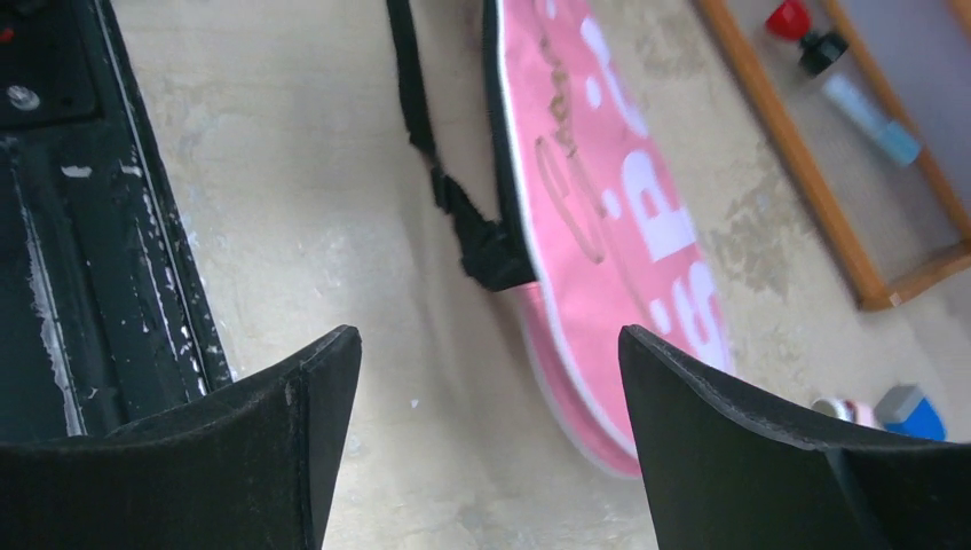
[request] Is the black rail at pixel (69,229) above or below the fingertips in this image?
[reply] above
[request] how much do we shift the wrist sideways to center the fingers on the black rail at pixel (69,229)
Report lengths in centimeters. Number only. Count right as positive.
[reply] -25.0
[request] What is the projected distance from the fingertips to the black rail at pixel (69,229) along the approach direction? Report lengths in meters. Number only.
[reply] 0.124
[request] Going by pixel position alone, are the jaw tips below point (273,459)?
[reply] no
